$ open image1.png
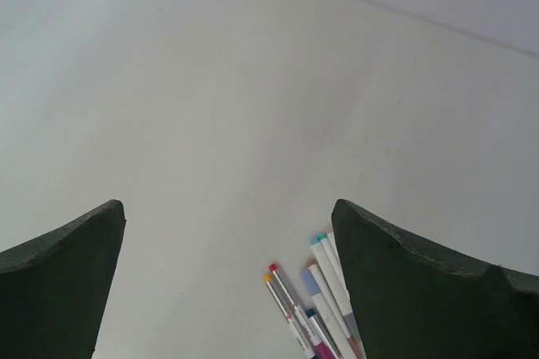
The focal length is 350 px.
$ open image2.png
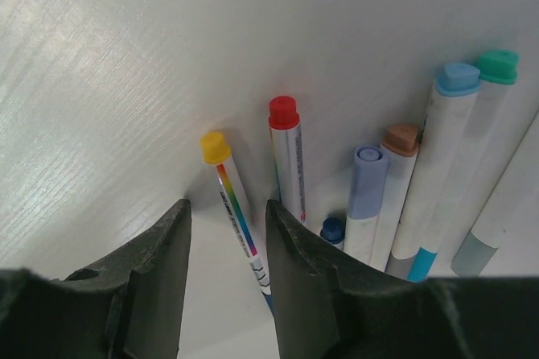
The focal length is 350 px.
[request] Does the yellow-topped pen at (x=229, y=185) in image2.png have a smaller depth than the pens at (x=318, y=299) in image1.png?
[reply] yes
